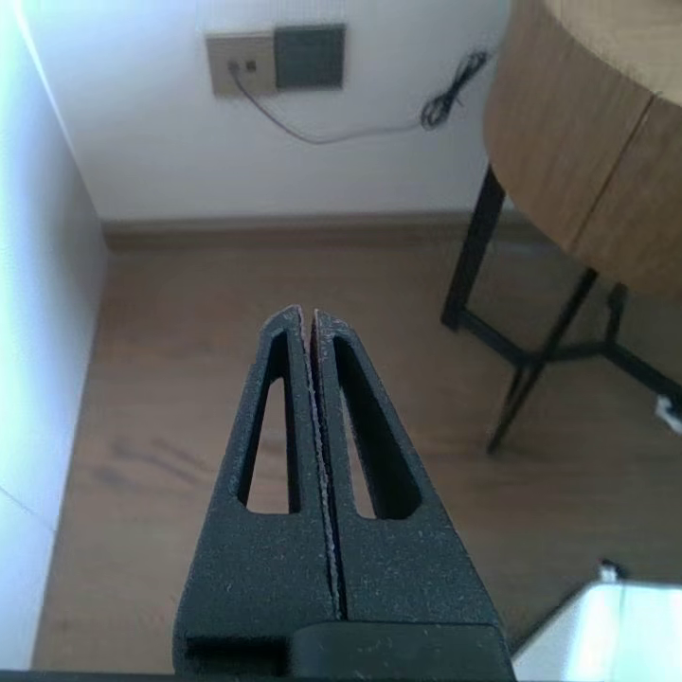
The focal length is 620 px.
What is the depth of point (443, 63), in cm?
78.7
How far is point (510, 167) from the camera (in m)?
0.573
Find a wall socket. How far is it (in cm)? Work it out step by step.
Pixel: (232, 48)
Edges: (209, 66), (275, 62)
Size in pixels = sqrt((275 - 209)**2 + (66 - 62)**2) = 66 px
Real size ~ 8.3 cm
Distance from the camera = focal length * real size / size in pixels = 620 * 8.3 / 66 = 78.0 cm
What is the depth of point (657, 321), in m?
0.906
